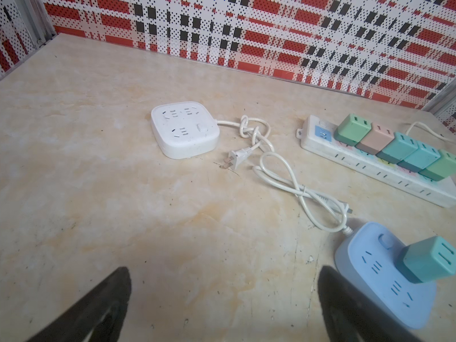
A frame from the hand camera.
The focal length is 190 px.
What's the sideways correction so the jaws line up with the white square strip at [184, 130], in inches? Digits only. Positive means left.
2
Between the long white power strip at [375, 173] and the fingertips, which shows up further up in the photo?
the long white power strip at [375, 173]
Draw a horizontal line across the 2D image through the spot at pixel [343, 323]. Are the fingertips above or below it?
above
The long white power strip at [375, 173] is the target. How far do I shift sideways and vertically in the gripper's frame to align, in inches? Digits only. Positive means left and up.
[-11, -3]
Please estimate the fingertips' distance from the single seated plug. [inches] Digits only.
10
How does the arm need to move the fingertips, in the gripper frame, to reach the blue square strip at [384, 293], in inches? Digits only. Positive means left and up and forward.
[-7, -5, 3]
